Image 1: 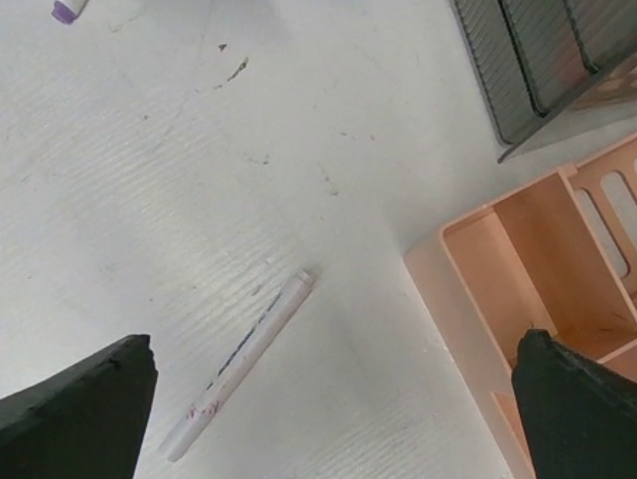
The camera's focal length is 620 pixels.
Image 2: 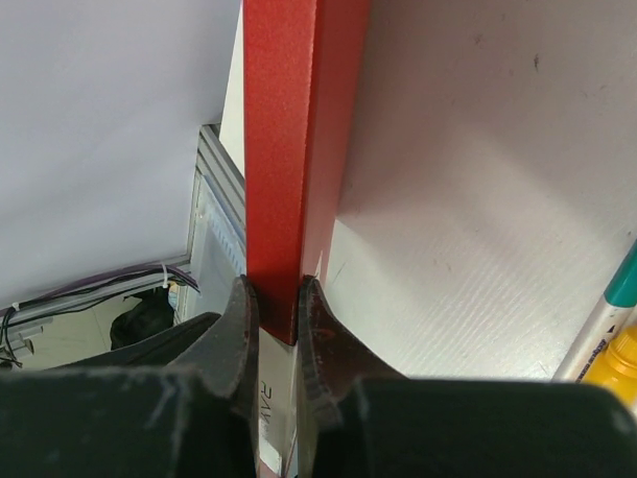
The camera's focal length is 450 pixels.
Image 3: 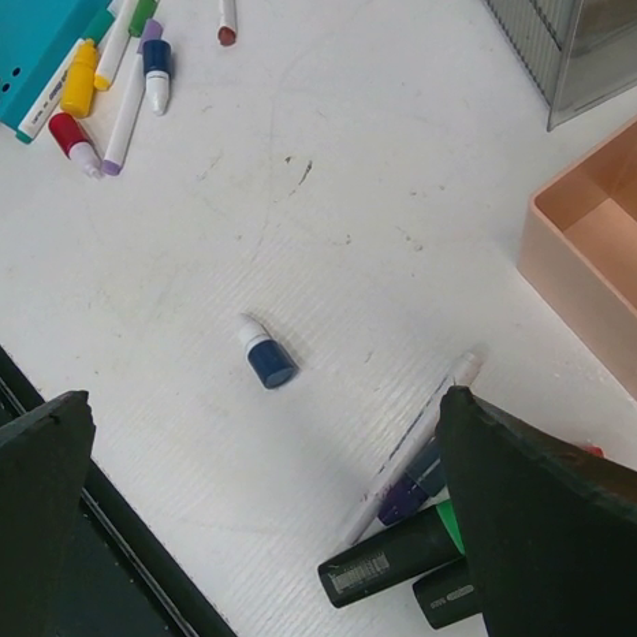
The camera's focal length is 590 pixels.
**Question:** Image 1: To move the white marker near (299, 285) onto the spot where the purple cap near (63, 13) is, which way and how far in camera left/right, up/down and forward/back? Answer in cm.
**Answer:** 13.4 centimeters left, 15.3 centimeters up, 0.9 centimeters forward.

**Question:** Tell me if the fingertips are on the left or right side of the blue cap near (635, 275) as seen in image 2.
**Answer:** Left.

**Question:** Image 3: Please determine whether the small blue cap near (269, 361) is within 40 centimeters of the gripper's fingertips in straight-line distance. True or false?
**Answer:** True.

